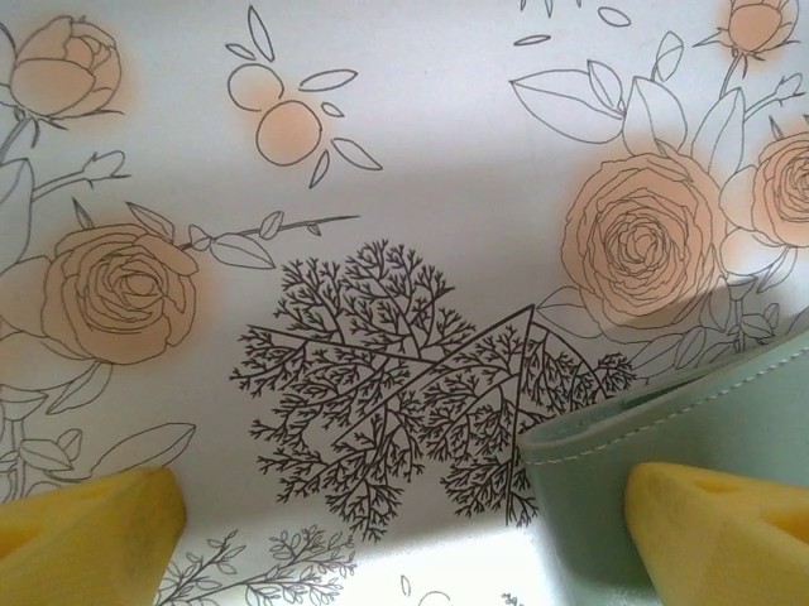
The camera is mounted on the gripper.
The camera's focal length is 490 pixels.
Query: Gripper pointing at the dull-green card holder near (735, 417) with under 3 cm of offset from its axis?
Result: No.
